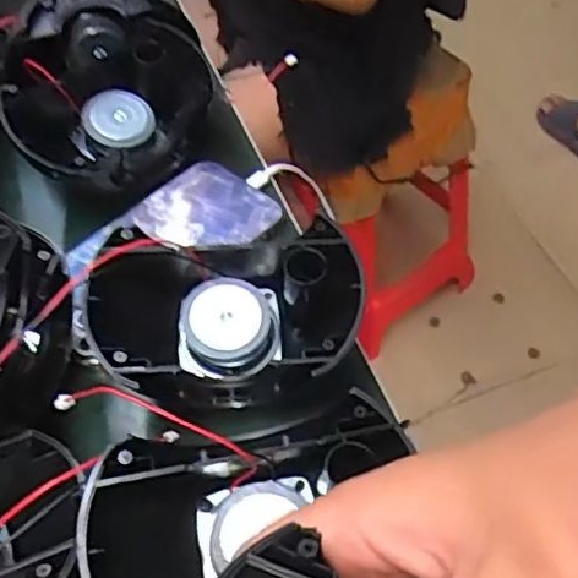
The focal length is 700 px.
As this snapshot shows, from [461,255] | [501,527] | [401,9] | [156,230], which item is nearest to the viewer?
[501,527]

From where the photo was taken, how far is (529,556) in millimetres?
160

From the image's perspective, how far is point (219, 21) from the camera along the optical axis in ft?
3.004

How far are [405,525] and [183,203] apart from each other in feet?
1.047

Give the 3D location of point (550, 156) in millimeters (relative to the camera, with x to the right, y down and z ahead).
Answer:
(521, -263, 1385)

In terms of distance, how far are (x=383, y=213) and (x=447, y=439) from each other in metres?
0.445

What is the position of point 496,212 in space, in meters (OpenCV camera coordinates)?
(0.403, -0.147, 1.345)

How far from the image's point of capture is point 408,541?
18.5 cm

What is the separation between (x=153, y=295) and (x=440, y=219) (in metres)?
1.062

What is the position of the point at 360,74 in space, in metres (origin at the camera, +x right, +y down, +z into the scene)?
(0.088, -0.260, 0.856)

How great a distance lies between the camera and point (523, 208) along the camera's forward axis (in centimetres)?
136.8

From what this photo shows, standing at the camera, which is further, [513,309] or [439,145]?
[513,309]

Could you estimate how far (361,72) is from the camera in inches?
33.65

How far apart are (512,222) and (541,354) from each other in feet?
0.901

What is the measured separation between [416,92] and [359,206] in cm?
16.9

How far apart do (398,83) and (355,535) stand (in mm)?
764

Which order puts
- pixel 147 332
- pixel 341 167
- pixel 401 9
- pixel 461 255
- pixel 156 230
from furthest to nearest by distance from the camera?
pixel 461 255 → pixel 341 167 → pixel 401 9 → pixel 156 230 → pixel 147 332

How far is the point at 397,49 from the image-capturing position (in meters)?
0.846

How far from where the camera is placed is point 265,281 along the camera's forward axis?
1.289 feet

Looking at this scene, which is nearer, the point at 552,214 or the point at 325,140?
the point at 325,140

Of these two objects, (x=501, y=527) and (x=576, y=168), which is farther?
(x=576, y=168)

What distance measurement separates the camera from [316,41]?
815mm

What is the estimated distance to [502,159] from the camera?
5.011 feet
